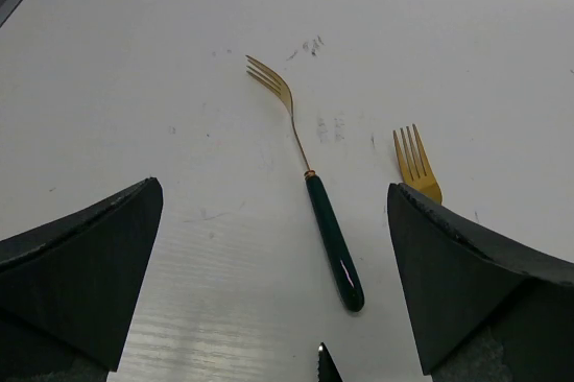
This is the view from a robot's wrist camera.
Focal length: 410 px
depth to the dark green handle (centimeters): 23.3
depth to the gold fork @ (x=413, y=164) (centimeters): 28.7
left/right shift for the gold fork @ (x=413, y=164) (centimeters; use signs: + is right): 9.3
required lateral move for the dark green handle: right
